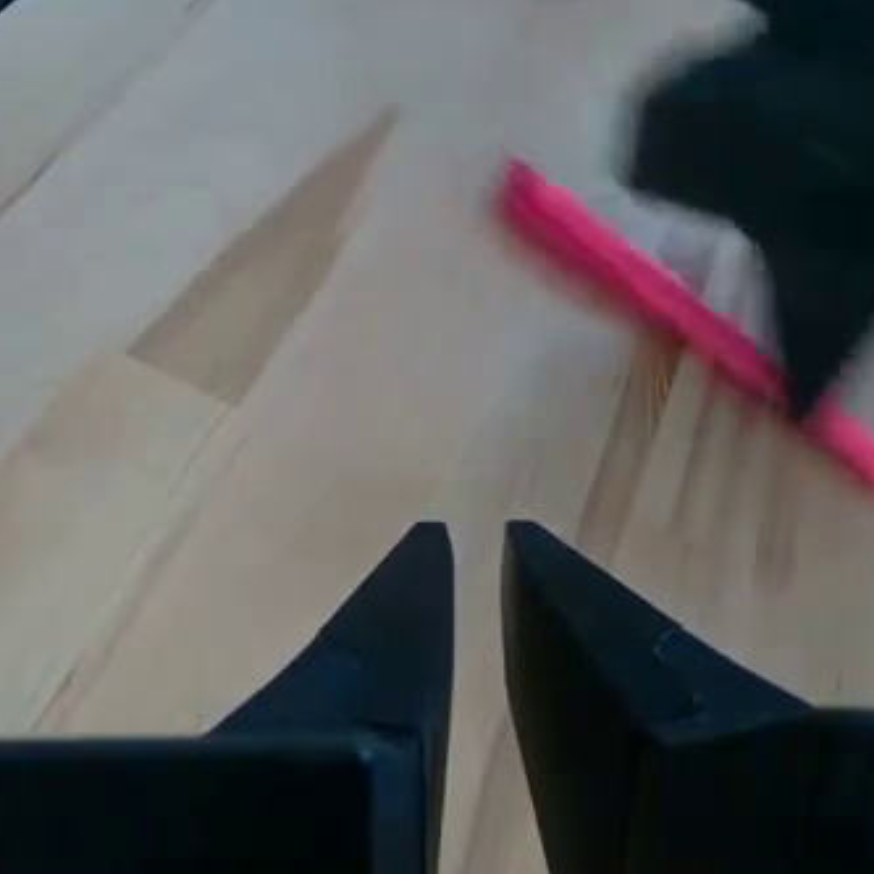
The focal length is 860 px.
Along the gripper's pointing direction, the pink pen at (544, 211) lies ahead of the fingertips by 15.1 centimeters.
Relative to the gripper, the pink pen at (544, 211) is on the right.
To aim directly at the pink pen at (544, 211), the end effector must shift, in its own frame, up.
